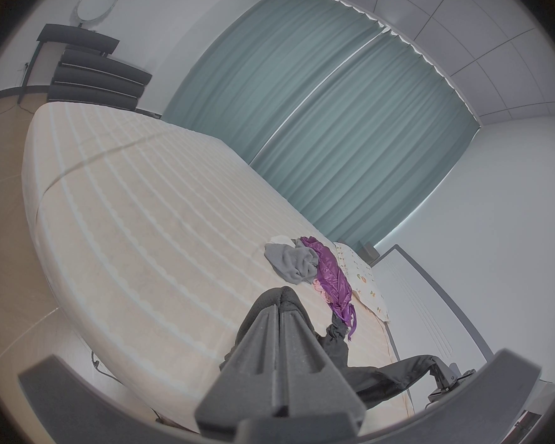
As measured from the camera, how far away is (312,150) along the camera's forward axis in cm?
159.6

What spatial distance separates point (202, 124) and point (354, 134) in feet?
5.808

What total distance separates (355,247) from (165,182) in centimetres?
190.9

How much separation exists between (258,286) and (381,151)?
69.56 inches

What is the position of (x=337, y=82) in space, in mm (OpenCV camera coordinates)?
(619, -1467, 1331)

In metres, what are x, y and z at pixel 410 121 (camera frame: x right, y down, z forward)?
(1.411, -1.089, 1.261)

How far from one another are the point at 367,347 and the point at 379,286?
766mm

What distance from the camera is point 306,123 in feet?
5.023

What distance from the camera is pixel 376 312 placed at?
85.1cm

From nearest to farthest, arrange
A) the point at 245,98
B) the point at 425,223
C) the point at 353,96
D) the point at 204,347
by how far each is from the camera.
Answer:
1. the point at 204,347
2. the point at 425,223
3. the point at 353,96
4. the point at 245,98

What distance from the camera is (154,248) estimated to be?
296 millimetres

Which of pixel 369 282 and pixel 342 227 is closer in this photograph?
pixel 369 282

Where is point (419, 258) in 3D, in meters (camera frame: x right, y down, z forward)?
(1.132, 0.280, 1.023)

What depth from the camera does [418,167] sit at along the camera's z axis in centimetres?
137.9

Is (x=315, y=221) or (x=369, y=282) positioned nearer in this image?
(x=369, y=282)

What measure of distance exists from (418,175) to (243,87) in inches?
86.35

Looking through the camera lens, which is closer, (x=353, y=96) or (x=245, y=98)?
(x=353, y=96)

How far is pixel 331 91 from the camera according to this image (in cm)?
137.6

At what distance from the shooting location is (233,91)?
1.580m

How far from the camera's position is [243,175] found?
1123 millimetres

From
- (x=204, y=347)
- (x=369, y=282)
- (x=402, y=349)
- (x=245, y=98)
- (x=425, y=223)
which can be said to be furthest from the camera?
(x=245, y=98)

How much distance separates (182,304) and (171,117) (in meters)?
2.600

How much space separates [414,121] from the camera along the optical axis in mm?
1250
